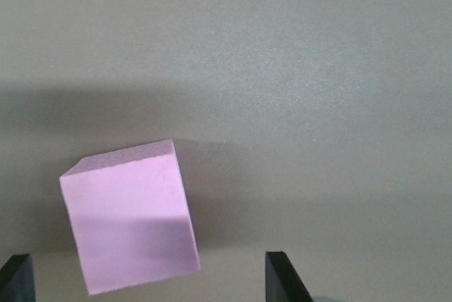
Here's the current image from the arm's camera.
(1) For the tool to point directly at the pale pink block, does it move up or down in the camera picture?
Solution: up
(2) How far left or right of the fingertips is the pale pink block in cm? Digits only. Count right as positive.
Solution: -1.6
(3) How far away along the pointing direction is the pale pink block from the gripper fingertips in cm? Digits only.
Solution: 3.8
